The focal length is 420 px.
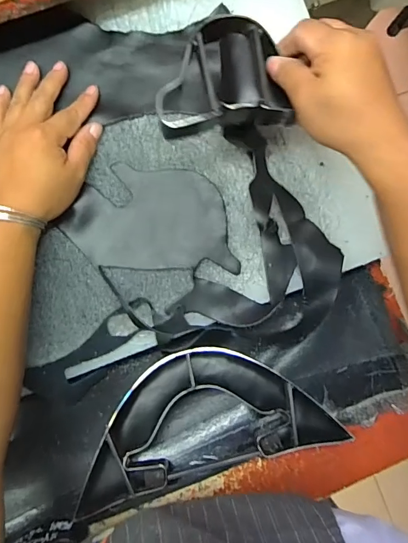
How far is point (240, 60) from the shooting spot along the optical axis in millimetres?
367

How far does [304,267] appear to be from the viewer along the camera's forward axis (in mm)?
425

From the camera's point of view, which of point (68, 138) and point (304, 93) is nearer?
point (304, 93)

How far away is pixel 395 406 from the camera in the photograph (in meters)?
0.448

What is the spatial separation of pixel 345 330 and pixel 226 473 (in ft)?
0.649

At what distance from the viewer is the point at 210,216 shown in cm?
42.1

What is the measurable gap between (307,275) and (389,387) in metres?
0.154

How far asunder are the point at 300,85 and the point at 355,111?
50 mm

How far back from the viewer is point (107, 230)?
415mm

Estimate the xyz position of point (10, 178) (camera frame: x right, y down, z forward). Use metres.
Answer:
(-0.166, -0.080, 0.361)

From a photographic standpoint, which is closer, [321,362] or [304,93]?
[304,93]

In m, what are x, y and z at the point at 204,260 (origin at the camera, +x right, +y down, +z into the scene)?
(0.000, -0.011, 0.419)

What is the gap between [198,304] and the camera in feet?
1.366

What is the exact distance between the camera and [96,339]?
1.339ft

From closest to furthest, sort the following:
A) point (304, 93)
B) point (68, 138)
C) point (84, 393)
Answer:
point (304, 93), point (68, 138), point (84, 393)

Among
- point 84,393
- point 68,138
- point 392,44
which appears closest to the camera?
point 68,138

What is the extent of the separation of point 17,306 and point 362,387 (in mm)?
352

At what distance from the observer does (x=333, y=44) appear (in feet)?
0.971

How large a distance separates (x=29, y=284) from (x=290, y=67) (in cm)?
27.8

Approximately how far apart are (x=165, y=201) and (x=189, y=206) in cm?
2.4

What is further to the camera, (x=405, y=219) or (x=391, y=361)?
(x=391, y=361)

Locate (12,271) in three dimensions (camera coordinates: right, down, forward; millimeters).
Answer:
(-157, 0, 345)

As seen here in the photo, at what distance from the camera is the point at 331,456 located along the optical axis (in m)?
0.445
